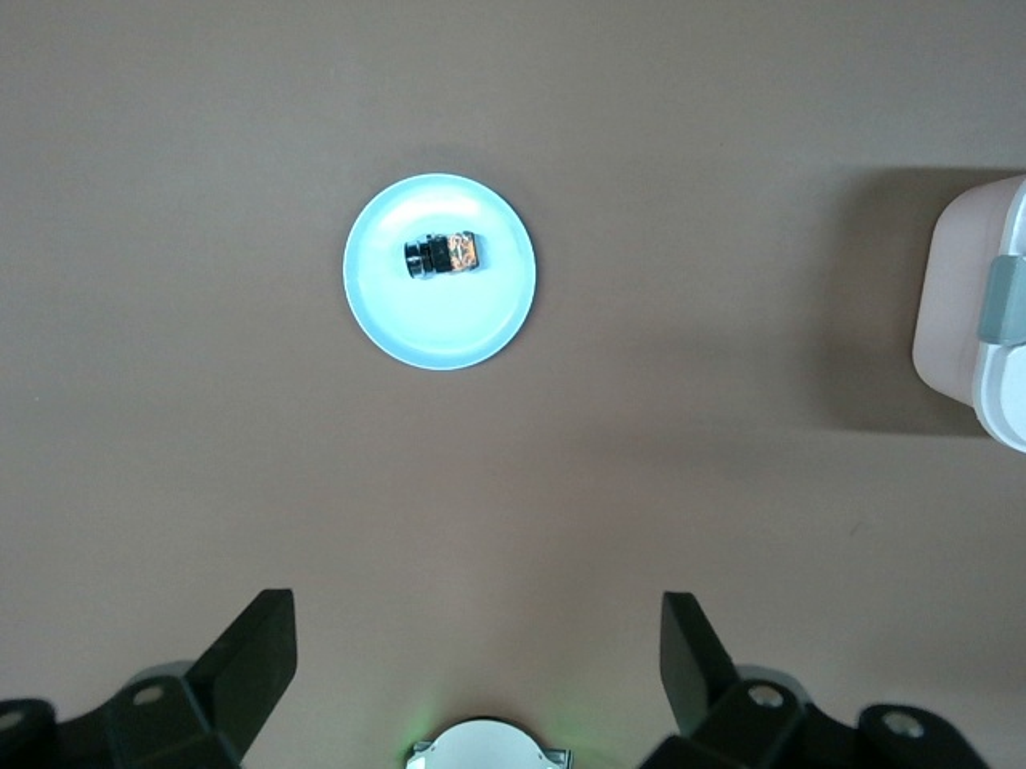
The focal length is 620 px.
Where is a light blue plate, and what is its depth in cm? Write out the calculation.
Pixel: (443, 321)
Opposite edges: (439, 175), (439, 369)
Size in pixels = 369 − 175 = 194 px
Physical size ≈ 18.6 cm
Depth = focal length × physical size / size in pixels = 620 × 18.6 / 194 = 59.4 cm
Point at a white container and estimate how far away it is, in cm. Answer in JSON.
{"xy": [970, 329], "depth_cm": 50.2}
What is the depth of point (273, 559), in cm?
69.1
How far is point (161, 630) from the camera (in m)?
0.717
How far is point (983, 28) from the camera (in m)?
0.548
